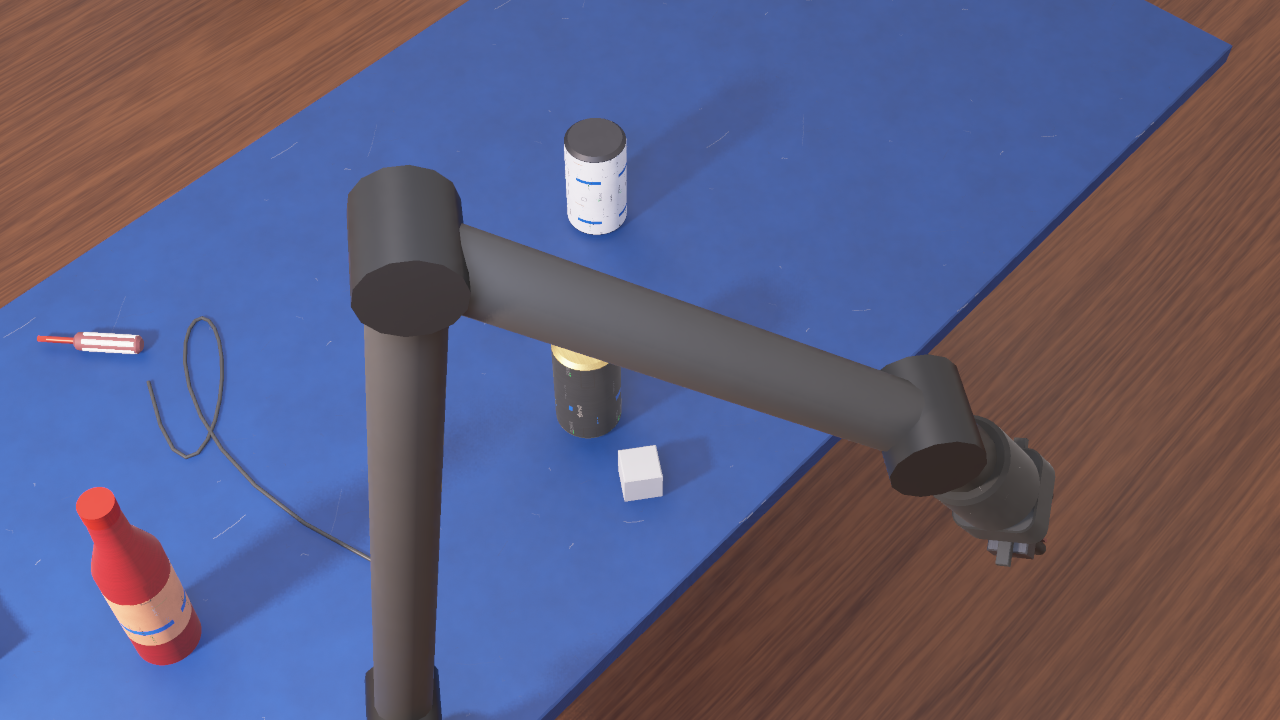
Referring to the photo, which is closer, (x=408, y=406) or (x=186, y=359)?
(x=408, y=406)

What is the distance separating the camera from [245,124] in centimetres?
272.7

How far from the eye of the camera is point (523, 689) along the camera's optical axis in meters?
1.341

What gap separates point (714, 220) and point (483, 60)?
379 mm

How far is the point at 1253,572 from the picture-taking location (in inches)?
85.89

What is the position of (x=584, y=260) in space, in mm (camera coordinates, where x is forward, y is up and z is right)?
(1641, 109, -61)

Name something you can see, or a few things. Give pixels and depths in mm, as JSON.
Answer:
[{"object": "cube", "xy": [640, 473], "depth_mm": 1433}, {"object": "screwdriver", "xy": [100, 342], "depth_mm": 1549}]

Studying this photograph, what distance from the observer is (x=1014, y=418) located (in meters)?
2.343

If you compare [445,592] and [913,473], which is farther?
[445,592]

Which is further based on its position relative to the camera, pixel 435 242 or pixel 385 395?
pixel 385 395

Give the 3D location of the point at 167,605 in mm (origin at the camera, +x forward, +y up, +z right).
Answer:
(1289, -211, -406)

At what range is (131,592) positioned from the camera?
1246 mm

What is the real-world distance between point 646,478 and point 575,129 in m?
0.398

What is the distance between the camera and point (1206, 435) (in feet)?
7.627

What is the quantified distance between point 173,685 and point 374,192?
75.7cm

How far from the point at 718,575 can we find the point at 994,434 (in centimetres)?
125.1

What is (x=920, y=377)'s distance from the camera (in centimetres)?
89.4

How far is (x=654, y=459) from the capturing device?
1.443 meters
